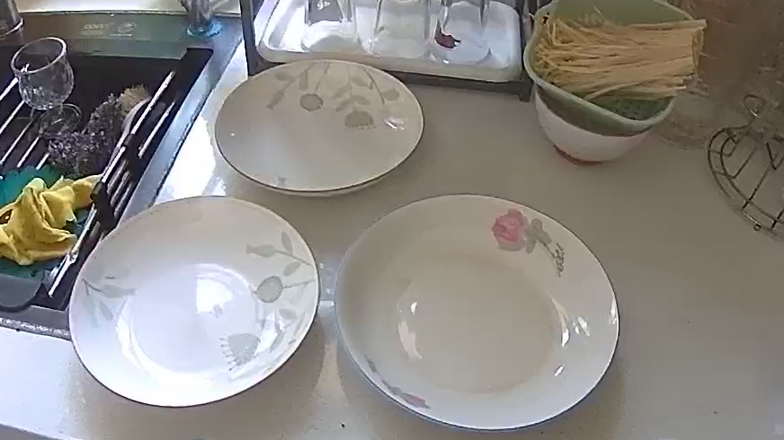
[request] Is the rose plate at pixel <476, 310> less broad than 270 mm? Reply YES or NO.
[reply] YES.
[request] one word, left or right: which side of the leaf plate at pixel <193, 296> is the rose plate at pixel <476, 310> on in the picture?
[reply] Right.
